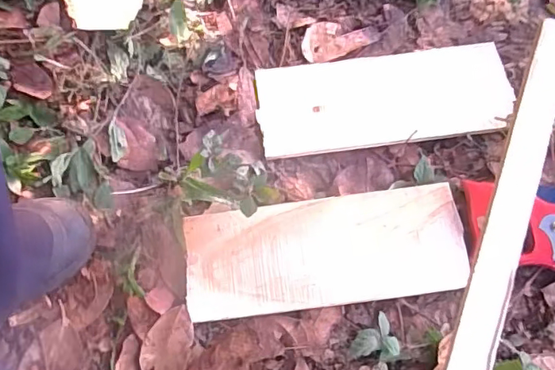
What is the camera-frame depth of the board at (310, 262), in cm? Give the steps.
Opposite edges: (185, 271), (463, 234)
Physical span parallel to the image plane ≈ 31.3 cm
Apparent span = √((463 - 185)² + (271 - 234)²) = 280 px
Focal length ≈ 520 px
Distance from the camera = focal length · physical span / apparent span = 520 · 31.3 / 280 = 58.1 cm
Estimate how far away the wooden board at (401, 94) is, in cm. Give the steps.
Opposite edges: (257, 118), (512, 86)
Physical span parallel to the image plane ≈ 31.8 cm
Apparent span = √((512 - 257)² + (118 - 86)²) = 257 px
Distance from the camera = focal length · physical span / apparent span = 520 · 31.8 / 257 = 64.3 cm
